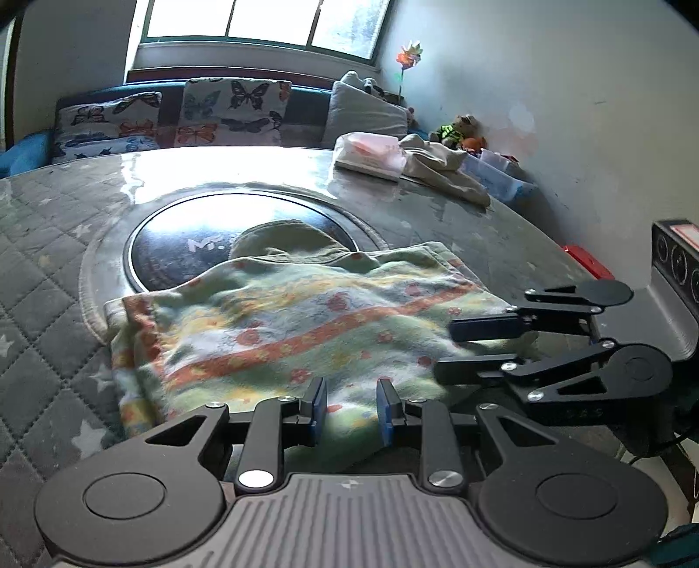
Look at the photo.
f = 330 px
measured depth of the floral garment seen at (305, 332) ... 19.9 cm
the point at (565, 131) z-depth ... 131.8 cm
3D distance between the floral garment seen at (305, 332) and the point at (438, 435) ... 13.2 cm
